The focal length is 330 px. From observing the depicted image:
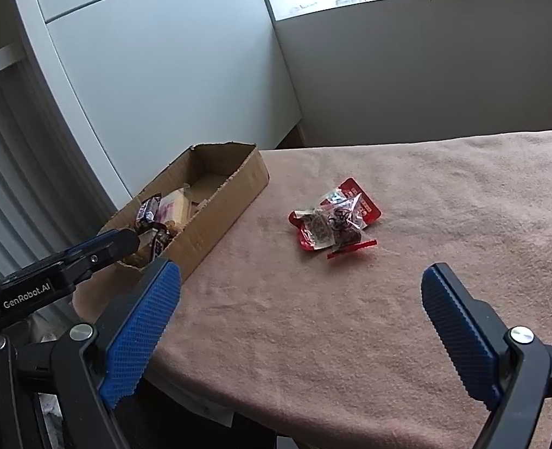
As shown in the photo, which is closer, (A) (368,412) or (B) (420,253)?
(A) (368,412)

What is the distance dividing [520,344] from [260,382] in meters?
0.257

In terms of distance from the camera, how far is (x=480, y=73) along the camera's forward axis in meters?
0.650

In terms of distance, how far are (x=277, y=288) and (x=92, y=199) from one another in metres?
0.425

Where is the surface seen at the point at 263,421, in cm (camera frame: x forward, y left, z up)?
(26.6, 1.4, -18.0)

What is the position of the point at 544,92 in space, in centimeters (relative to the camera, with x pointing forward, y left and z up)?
(58.5, -66.9, 30.1)

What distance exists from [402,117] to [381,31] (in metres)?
0.250

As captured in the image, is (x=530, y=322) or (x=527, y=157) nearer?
(x=530, y=322)

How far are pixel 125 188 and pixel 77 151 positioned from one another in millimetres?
112

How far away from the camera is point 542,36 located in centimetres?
50.0

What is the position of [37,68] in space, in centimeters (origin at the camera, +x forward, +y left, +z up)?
(37.2, 37.2, 21.7)

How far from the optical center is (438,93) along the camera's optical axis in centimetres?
74.7

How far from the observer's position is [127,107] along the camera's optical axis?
527 mm

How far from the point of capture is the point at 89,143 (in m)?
0.470

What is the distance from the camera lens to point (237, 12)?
0.713 m

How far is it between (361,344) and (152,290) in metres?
0.227

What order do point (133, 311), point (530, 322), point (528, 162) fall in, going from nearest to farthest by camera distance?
point (133, 311), point (530, 322), point (528, 162)

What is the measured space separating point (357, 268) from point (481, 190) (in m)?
0.180

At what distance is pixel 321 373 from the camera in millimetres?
273

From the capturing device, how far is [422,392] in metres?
0.224

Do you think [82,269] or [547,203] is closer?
[82,269]

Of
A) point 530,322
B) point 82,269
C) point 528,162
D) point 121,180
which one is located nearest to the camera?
point 82,269

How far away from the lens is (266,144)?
88.8 cm
